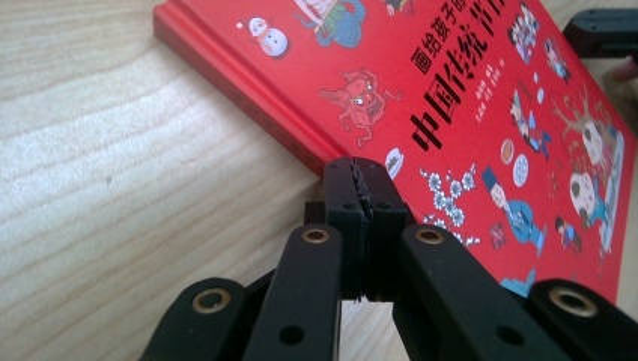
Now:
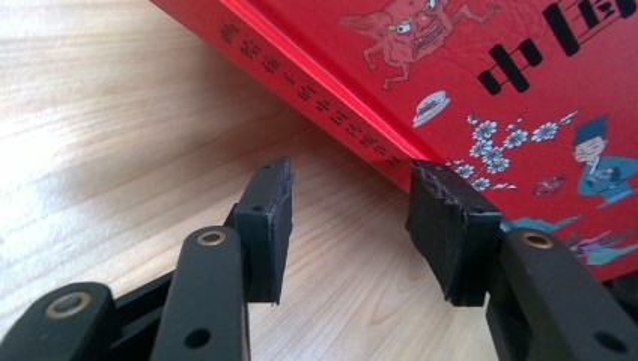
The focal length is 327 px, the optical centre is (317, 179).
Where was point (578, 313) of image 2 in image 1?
on the gripper
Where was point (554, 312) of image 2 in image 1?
on the gripper
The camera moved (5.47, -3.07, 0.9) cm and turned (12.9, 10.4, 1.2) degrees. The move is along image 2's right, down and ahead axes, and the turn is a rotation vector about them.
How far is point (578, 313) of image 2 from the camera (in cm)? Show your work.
Same point in image 1: it moves with the camera, so can't triangulate
Depth ≈ 4.8 cm
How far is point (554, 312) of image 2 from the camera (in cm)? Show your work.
Same point in image 1: it moves with the camera, so can't triangulate
Depth ≈ 4.8 cm
